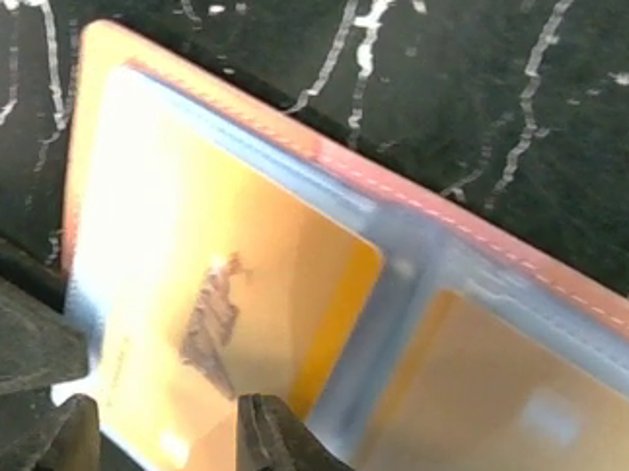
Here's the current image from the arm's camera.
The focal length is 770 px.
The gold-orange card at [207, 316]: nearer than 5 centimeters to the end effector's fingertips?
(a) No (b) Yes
b
